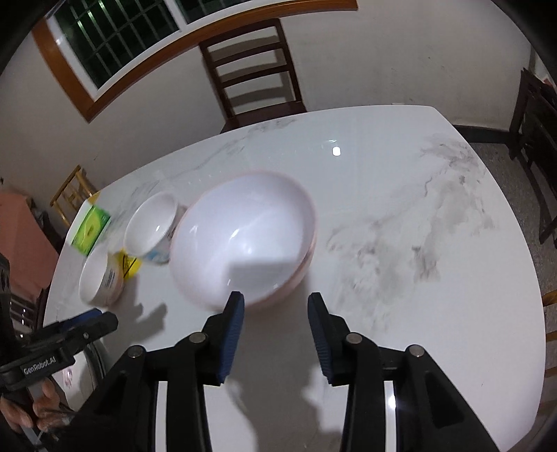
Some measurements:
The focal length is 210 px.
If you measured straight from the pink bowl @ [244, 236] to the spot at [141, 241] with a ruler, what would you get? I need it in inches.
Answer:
7.5
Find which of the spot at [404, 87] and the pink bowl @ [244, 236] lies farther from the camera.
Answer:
spot at [404, 87]
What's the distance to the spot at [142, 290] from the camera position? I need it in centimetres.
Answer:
29.6
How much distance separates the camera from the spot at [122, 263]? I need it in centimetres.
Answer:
34.8
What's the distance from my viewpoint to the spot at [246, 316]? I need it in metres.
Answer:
0.233
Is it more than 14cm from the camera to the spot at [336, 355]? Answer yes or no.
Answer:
no
